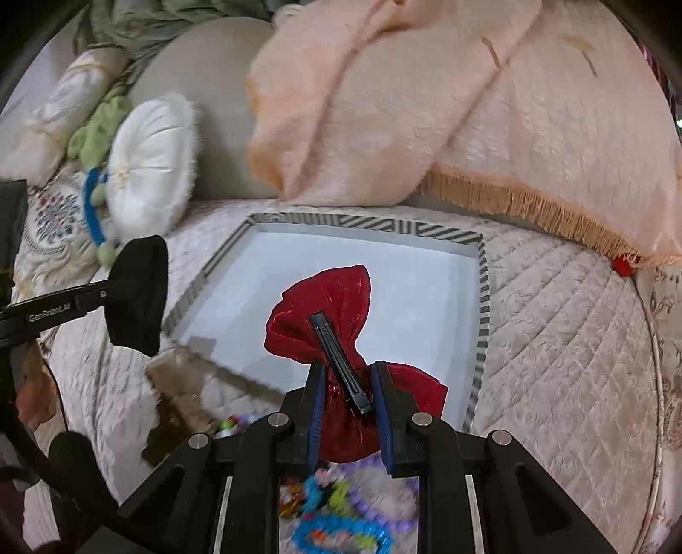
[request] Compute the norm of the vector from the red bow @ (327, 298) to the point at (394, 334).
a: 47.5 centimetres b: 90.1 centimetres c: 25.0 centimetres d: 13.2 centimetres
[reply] d
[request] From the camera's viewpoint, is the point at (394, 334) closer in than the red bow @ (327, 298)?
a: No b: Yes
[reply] a
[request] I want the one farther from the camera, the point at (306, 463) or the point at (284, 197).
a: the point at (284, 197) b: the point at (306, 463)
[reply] a
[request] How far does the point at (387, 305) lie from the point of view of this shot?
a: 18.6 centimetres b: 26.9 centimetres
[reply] b
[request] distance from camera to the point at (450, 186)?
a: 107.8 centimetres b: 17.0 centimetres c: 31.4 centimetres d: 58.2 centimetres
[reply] c
